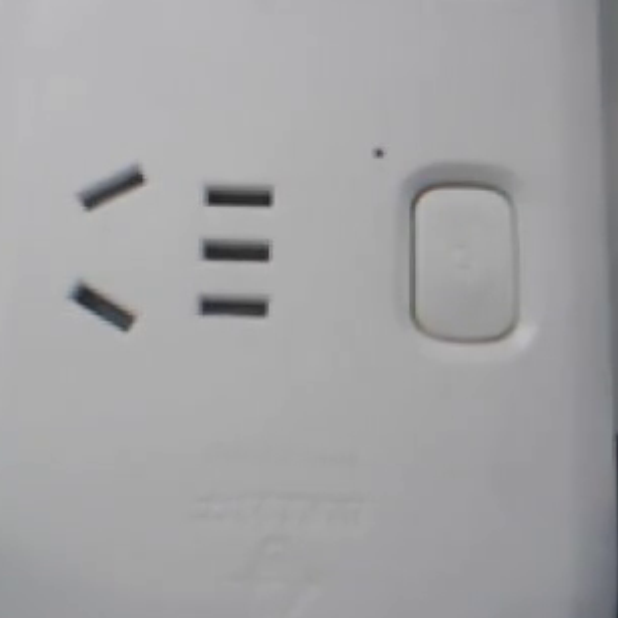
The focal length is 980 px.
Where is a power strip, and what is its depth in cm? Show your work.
Location: (277, 434)
Endpoints: (1, 304), (608, 304)
Apparent size = 608 - 1 = 607 px
Actual size ≈ 6.4 cm
Depth = focal length * actual size / apparent size = 980 * 6.4 / 607 = 10.3 cm
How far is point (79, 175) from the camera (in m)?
0.106
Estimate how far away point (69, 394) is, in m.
0.100
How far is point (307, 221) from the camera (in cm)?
10.4
